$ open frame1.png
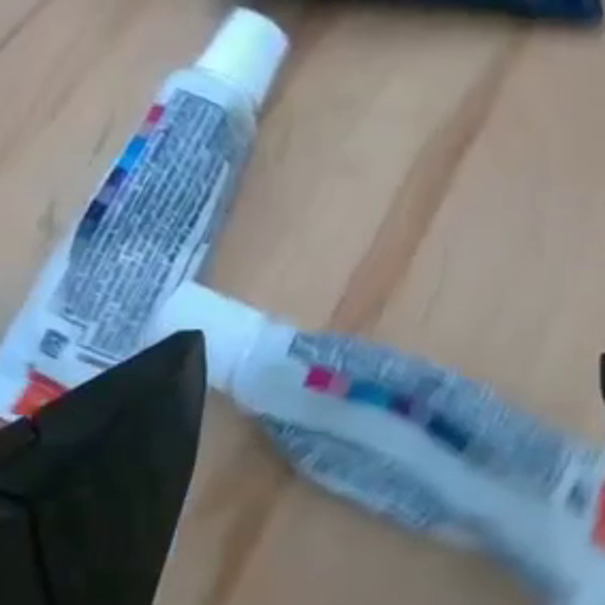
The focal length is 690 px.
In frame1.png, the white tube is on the left.
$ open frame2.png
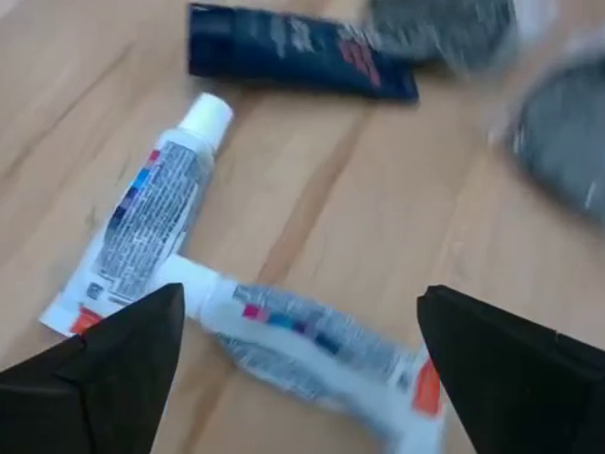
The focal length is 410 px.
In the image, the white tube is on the left.
